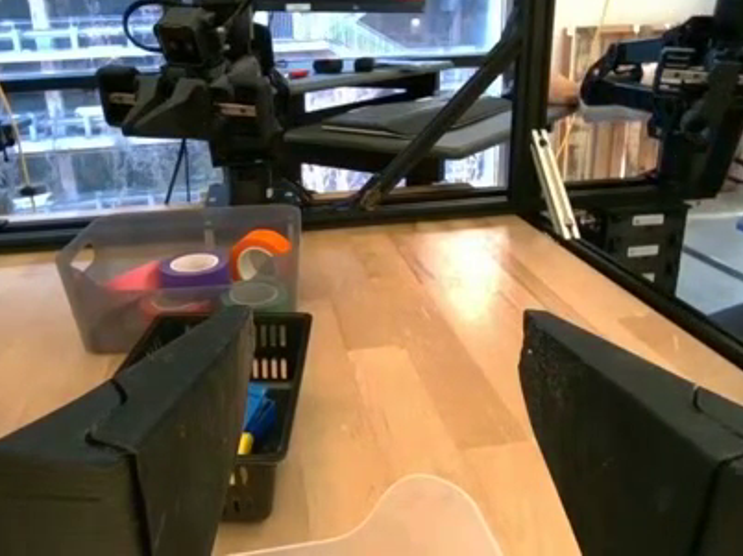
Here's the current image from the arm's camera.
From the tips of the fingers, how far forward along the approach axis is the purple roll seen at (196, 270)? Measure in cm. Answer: About 37.5 cm.
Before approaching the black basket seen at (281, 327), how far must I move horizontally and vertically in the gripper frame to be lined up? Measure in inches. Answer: Go 1.7 in left and 6.2 in down.
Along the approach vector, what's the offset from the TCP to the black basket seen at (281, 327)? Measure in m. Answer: About 0.281 m, forward only.
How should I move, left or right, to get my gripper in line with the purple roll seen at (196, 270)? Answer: The purple roll seen at (196, 270)? left.
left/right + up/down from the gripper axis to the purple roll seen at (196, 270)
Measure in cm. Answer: It's 12.3 cm left and 15.4 cm down in the gripper's frame.
